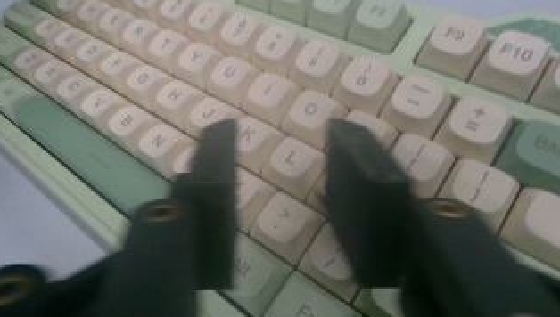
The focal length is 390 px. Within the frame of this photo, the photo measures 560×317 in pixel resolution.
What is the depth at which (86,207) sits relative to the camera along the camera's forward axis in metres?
0.14

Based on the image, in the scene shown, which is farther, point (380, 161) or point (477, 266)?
point (380, 161)

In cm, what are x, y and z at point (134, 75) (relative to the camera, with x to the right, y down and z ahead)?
(-6.1, -3.5, 15.9)

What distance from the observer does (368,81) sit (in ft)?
0.44

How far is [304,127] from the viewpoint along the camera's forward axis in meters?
0.13

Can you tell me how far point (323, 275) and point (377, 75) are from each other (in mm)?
68

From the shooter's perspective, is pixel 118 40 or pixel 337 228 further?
pixel 118 40

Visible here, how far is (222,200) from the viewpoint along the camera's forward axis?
3.01 inches

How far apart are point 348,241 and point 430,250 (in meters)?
0.02

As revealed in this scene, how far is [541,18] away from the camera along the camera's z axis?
0.458 ft

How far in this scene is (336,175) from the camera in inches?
3.59

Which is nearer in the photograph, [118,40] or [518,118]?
[518,118]

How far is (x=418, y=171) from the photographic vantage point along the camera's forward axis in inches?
4.64

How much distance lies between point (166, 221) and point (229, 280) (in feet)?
0.07

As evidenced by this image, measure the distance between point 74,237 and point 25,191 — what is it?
40 millimetres

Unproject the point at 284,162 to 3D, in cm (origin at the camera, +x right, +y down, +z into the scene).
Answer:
(0.1, 0.1, 12.7)

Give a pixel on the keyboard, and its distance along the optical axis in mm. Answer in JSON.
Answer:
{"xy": [147, 40], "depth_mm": 169}

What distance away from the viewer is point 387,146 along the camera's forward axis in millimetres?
126
